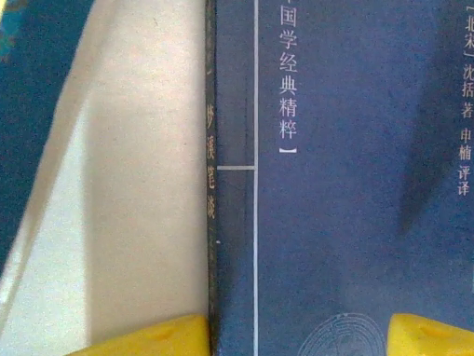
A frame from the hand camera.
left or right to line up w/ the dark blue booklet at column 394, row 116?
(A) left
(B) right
(B)

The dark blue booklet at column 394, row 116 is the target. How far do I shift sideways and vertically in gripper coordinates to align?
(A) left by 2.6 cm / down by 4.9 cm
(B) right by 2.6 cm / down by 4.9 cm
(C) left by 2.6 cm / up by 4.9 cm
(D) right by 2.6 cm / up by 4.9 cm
(D)

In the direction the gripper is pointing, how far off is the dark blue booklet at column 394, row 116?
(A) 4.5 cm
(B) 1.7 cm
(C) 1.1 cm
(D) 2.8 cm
(D)

